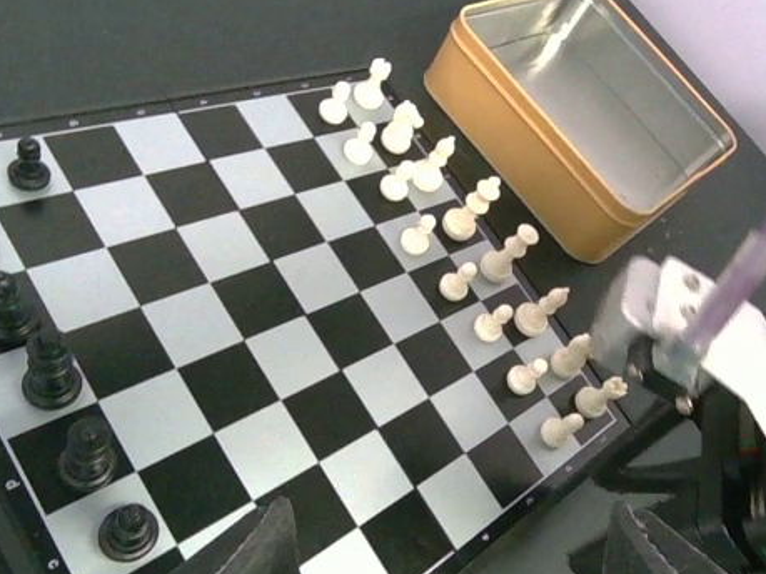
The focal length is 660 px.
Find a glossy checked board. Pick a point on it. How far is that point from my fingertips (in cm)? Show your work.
Where the fingertips would meet: pixel (454, 544), depth ≈ 9.6 cm
Glossy checked board: pixel (267, 351), depth ≈ 29.0 cm
Forward = object depth - fingertip depth = 29.0 - 9.6 = 19.4 cm
Right of the fingertips ≈ -8.1 cm
Down from the fingertips ≈ -1.8 cm
Straight-line distance = sqrt(forward^2 + right^2 + down^2) = sqrt(19.4^2 + (-8.1)^2 + (-1.8)^2) = 21.1 cm
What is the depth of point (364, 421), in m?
0.29
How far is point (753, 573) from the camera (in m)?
0.21
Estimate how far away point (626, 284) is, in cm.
21.9
